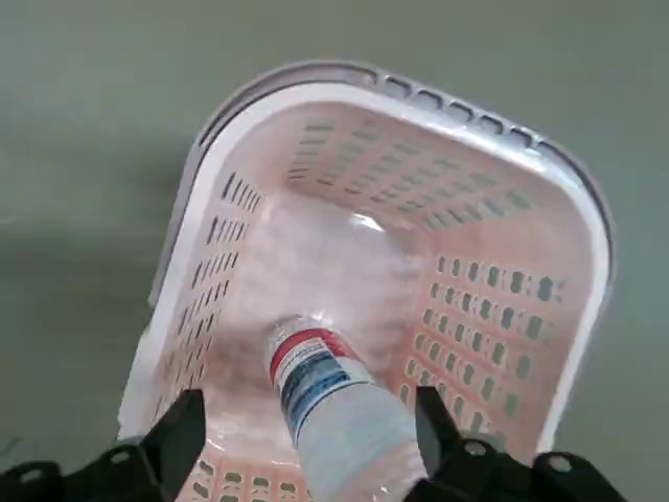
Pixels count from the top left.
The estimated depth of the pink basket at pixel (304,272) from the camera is 34 cm.
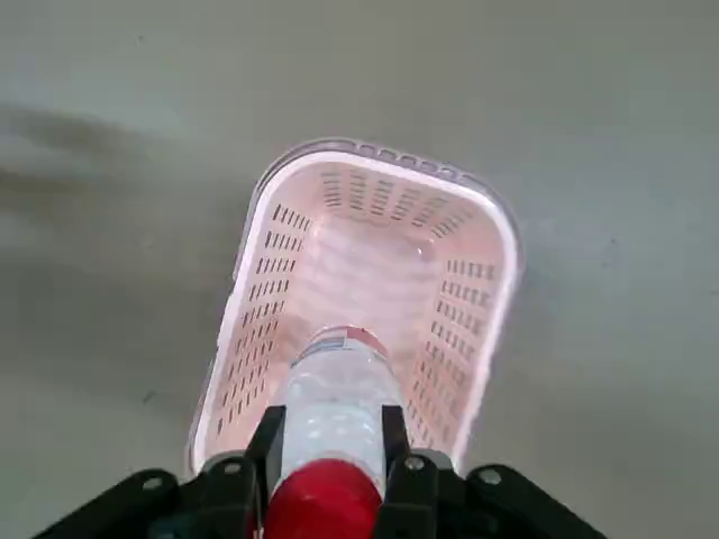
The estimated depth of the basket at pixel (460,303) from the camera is 39 cm.
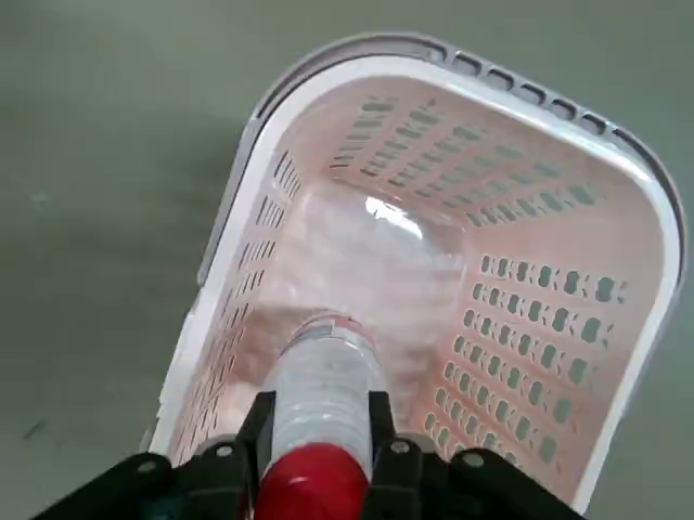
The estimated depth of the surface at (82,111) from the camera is 30 cm.
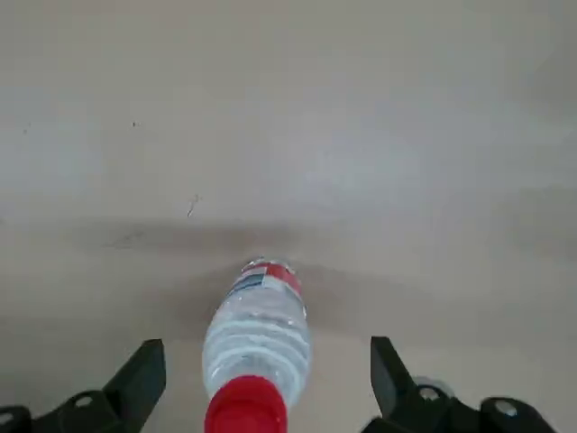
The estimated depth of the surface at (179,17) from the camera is 33 cm.
